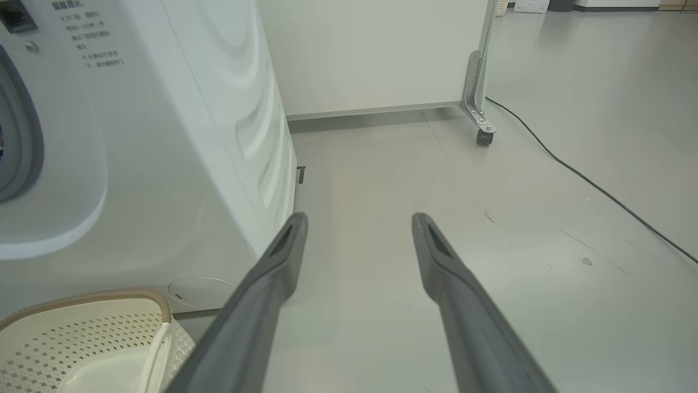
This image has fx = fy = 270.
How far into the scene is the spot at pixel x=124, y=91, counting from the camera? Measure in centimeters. 19.8 centimeters
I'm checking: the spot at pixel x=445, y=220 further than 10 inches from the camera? yep
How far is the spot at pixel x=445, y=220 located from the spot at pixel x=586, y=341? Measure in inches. 11.9 inches
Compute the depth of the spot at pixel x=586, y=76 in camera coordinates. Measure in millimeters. 1121 millimeters
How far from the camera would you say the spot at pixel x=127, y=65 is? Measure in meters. 0.186 meters
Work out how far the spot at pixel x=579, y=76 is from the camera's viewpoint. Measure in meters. 1.117 meters
